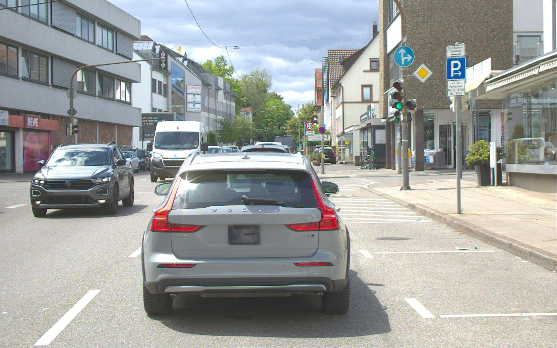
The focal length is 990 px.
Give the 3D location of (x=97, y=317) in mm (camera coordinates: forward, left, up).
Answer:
(9131, 1651, -1338)

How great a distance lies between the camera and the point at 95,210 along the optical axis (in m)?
22.7

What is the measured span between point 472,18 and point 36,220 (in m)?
29.6

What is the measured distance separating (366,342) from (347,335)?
28 centimetres

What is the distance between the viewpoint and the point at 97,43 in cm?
6720

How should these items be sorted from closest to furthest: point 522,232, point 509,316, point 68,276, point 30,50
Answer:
1. point 509,316
2. point 68,276
3. point 522,232
4. point 30,50

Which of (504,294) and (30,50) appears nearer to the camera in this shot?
(504,294)

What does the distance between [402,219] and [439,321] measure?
36.9 ft

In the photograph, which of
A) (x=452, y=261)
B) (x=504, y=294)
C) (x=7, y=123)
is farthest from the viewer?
(x=7, y=123)

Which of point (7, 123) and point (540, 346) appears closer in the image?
point (540, 346)

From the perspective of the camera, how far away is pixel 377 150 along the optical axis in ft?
219

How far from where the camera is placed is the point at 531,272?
12.0 meters

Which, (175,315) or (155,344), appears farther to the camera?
(175,315)

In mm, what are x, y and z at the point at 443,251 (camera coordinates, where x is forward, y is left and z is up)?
(14318, -2404, -1159)

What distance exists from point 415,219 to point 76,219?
691 centimetres

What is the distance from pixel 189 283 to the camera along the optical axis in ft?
26.0

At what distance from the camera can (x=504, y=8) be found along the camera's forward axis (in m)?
45.5

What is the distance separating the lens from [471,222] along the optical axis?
1751cm

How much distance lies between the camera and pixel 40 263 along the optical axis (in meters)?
13.3

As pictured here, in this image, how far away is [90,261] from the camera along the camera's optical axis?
44.0 feet

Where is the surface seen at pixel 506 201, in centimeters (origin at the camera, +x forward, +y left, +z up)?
(2229, -514, -69)

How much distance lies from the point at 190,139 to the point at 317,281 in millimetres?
33840

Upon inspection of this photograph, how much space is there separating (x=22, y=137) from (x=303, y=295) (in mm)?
49850
